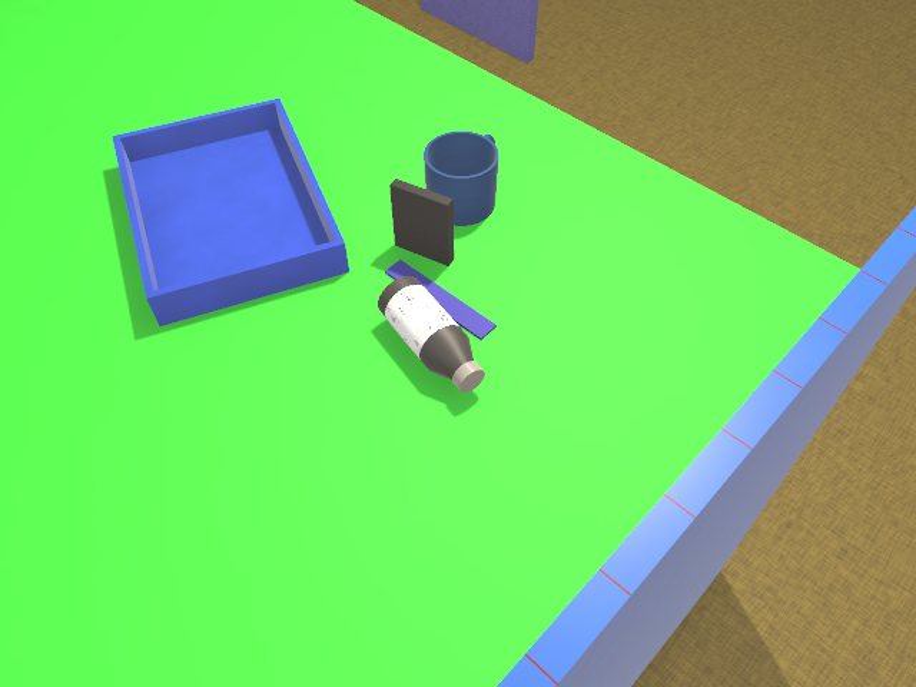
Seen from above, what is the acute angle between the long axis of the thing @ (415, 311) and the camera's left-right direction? 55 degrees
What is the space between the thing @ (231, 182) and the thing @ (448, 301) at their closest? 40 millimetres
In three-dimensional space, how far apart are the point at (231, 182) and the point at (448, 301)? 332 millimetres
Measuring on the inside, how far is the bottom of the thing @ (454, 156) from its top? 67 millimetres
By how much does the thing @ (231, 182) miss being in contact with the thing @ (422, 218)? 61 millimetres
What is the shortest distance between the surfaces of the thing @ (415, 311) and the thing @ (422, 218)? 60 millimetres
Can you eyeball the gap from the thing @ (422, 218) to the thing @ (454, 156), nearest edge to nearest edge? 47 millimetres
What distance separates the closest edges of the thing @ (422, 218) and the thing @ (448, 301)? 18 millimetres
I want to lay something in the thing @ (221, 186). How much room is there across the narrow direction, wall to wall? 195 millimetres
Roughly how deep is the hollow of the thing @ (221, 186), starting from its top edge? 37 millimetres
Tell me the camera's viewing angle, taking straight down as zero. 38 degrees
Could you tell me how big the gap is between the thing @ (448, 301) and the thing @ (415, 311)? 11 millimetres
